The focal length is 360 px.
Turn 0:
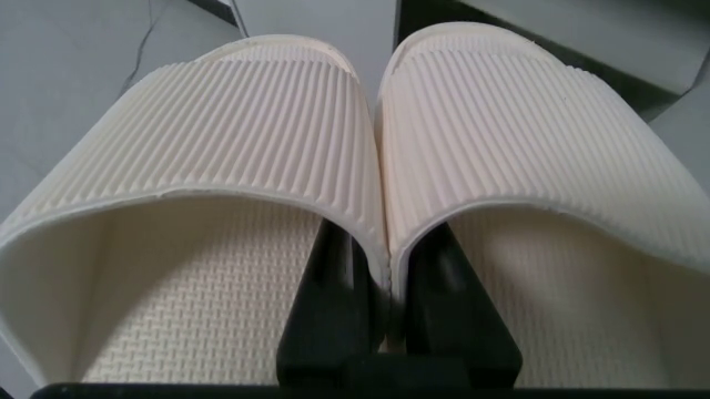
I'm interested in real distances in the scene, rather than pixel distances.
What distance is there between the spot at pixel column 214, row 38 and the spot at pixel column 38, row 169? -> Looks like 65.8 centimeters.
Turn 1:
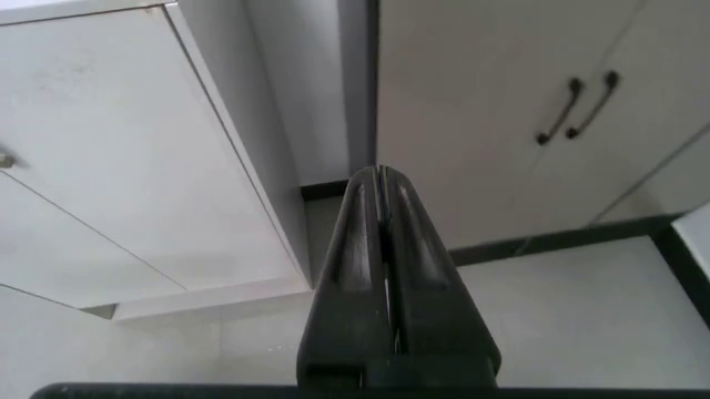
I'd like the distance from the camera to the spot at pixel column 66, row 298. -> Around 88.2 centimeters.
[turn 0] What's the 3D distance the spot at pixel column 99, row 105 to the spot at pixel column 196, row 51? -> 35.1 centimeters or so.
